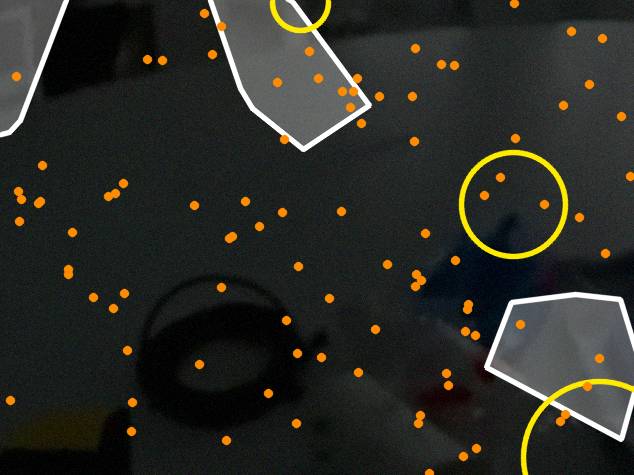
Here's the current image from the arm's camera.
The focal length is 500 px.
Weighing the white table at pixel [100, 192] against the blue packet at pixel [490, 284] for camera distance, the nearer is the blue packet.
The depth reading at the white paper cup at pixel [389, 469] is 18.8 cm.
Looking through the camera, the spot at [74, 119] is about 79.9 cm away.
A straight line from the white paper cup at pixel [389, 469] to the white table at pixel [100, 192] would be 48.4 cm long.
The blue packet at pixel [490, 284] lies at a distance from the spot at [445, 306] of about 7.2 cm.
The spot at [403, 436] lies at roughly 20.2 cm from the camera.
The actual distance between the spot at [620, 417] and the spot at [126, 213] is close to 48.0 cm.
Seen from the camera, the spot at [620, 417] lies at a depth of 23.8 cm.
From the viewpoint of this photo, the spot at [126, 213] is 50.8 cm away.
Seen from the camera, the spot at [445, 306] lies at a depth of 29.6 cm.
